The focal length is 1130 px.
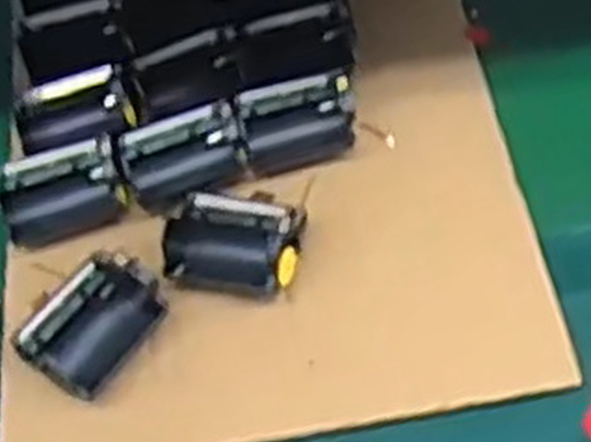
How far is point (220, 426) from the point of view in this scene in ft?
1.937

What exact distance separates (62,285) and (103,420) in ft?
0.267

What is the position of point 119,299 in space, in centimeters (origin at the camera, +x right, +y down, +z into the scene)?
(-9.3, 4.1, 61.3)

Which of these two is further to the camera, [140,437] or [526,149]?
[526,149]

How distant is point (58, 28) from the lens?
2.343 ft

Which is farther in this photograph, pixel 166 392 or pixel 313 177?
pixel 313 177

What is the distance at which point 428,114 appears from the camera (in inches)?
27.44

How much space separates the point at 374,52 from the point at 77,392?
0.928 feet

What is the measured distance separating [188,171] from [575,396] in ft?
0.821

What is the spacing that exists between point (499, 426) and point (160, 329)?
185 mm

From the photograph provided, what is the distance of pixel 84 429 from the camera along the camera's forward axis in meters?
0.587

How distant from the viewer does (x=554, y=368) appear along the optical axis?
59.5cm

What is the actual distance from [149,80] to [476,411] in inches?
11.06

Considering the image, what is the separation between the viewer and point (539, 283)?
2.044 feet

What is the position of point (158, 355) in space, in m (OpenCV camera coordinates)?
(-0.072, 0.070, 0.607)

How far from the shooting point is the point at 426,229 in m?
0.649

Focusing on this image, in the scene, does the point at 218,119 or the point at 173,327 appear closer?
the point at 173,327

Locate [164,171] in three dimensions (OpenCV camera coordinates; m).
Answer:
(-0.076, -0.029, 0.658)

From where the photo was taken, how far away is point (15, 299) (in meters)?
0.636

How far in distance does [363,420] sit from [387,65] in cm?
23.8

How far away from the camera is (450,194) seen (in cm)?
66.4
